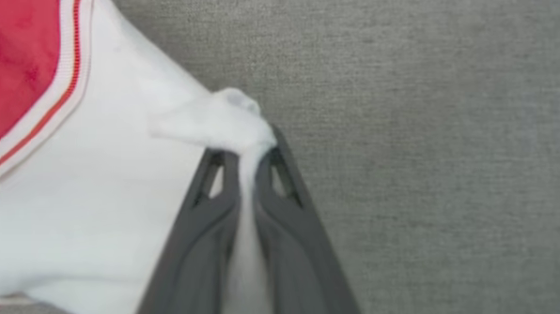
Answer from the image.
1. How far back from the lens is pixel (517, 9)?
17.5cm
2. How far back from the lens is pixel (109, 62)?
14.1cm
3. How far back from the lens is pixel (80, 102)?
13.8cm
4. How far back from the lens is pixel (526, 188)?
17.2cm
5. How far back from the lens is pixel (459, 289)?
17.3cm
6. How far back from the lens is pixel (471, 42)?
17.5cm
